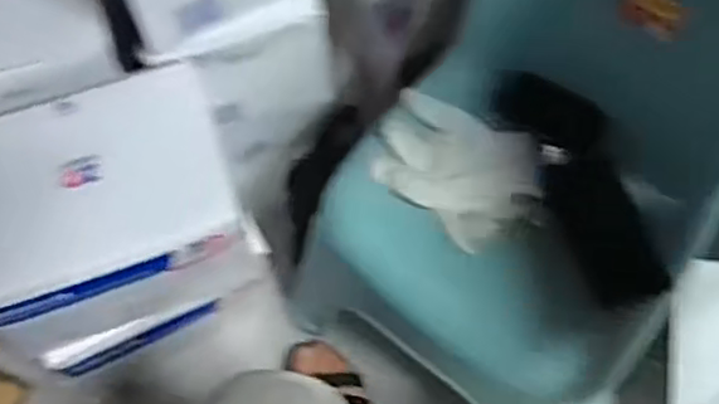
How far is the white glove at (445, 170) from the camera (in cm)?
80.7
